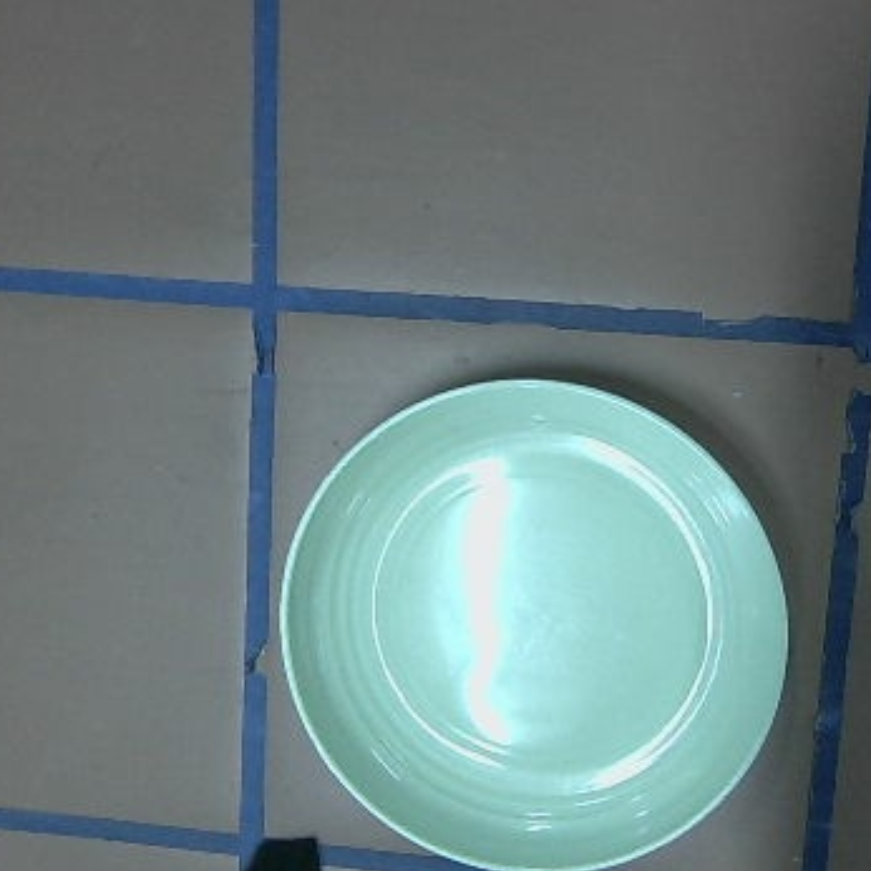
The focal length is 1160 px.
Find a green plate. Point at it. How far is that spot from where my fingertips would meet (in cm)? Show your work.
Where the fingertips would meet: pixel (668, 860), depth ≈ 16.0 cm
Green plate: pixel (534, 628), depth ≈ 48.4 cm
Forward = object depth − fingertip depth = 48.4 − 16.0 = 32.4 cm
Right of the fingertips ≈ -3.2 cm
Down from the fingertips ≈ 2.2 cm
Distance = √(forward² + right² + down²) = √(32.4² + (-3.2)² + 2.2²) = 32.6 cm
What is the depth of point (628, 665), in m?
0.483
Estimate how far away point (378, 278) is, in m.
0.472
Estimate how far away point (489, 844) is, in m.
0.489
